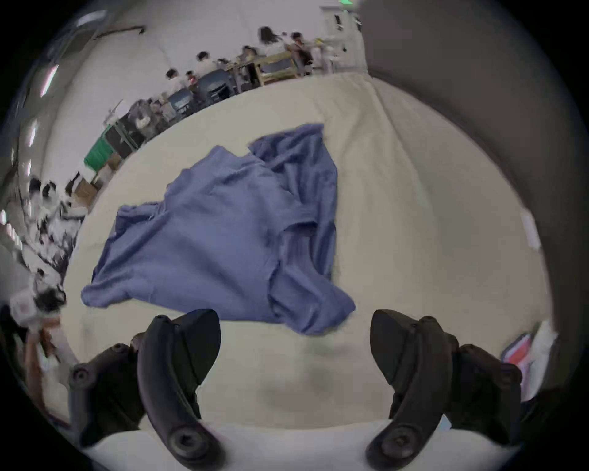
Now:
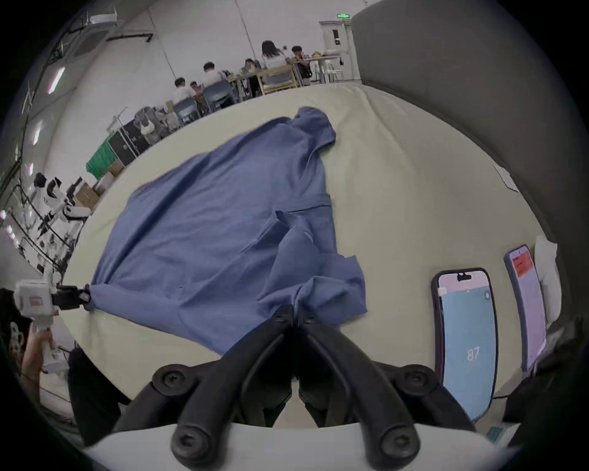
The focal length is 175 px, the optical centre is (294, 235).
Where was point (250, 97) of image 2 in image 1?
[248, 86]
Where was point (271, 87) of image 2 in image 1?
[270, 75]
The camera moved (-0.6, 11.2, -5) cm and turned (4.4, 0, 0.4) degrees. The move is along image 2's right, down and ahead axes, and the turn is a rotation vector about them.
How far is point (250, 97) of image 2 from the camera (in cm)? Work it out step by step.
Match in image 1: (248, 86)
Lens distortion: too large to triangulate
Estimated depth: about 316.0 cm
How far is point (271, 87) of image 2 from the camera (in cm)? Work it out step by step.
Match in image 1: (270, 75)
Lens distortion: too large to triangulate
Estimated depth: about 208.0 cm
